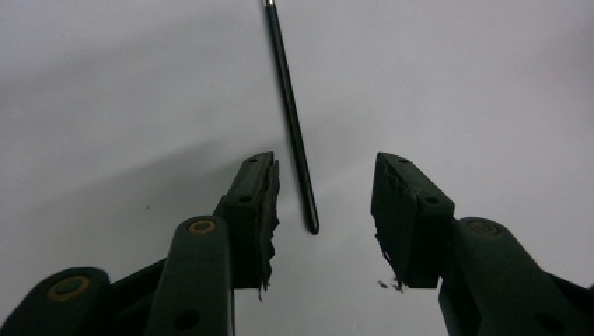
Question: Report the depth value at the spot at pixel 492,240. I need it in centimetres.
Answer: 7

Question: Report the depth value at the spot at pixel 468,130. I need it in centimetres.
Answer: 18

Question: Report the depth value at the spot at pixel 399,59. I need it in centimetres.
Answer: 17

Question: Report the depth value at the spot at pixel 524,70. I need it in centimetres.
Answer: 19

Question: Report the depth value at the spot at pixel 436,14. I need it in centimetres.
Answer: 18

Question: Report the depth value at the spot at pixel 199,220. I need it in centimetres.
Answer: 7

